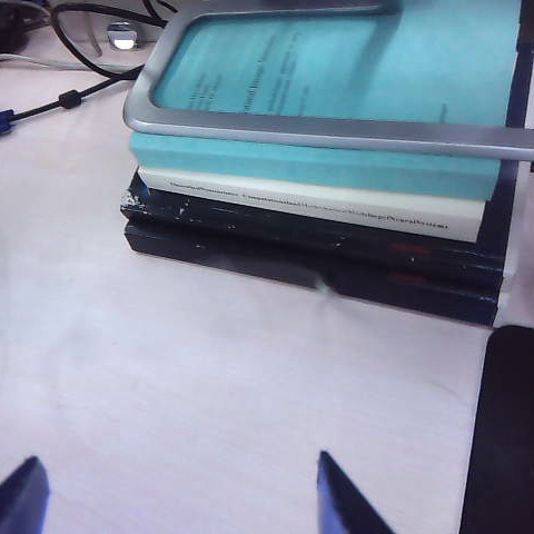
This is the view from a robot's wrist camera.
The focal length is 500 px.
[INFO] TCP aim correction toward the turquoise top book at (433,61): right 13.6 cm and up 2.0 cm
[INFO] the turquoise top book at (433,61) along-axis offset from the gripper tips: 30.2 cm
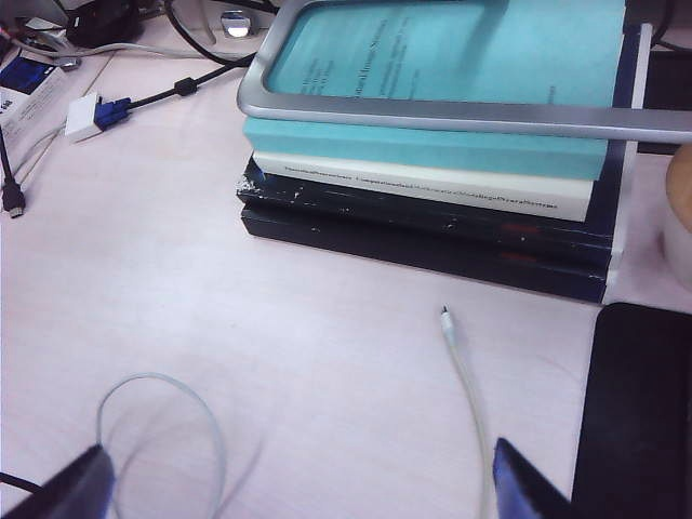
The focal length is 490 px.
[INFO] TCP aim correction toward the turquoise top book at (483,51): right 9.5 cm and up 2.4 cm
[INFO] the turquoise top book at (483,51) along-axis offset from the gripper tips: 31.1 cm
